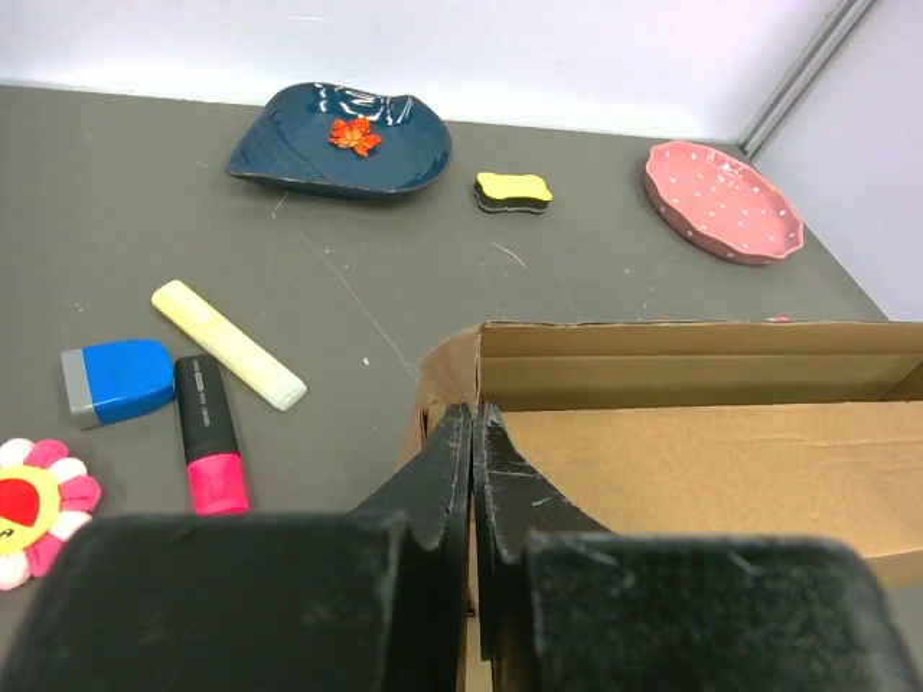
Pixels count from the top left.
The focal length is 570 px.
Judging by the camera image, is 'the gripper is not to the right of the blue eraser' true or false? False
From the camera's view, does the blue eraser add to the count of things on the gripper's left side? Yes
